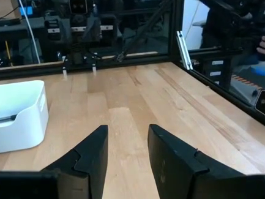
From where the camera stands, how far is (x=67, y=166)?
5.9 cm

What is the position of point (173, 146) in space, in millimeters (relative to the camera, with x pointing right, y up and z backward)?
(16, -18, -81)

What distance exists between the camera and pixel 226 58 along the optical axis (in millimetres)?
835

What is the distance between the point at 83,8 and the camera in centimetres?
50.9

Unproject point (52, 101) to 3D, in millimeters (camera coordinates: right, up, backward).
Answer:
(-210, -7, -503)

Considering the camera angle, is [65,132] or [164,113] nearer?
[65,132]

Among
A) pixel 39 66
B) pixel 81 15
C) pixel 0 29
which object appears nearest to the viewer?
pixel 81 15

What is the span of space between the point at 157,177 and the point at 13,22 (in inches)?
49.52

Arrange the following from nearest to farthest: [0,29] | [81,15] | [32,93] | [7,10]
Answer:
[32,93] < [81,15] < [0,29] < [7,10]

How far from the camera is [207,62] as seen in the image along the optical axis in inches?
32.25

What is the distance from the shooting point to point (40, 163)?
0.31 meters

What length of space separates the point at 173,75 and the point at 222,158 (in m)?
0.38

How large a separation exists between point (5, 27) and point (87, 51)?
573 mm

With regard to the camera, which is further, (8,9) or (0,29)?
(8,9)

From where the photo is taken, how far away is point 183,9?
2.328ft

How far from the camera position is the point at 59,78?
667 millimetres

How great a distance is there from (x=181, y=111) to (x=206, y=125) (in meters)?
0.07

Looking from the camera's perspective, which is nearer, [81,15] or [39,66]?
[81,15]

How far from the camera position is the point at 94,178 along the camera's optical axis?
0.211ft

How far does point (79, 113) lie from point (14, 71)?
427 mm

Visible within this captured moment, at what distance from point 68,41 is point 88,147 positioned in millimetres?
502

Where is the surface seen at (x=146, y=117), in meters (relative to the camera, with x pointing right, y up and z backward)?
(0.028, -0.039, -0.429)

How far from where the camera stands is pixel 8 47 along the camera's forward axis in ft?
3.31
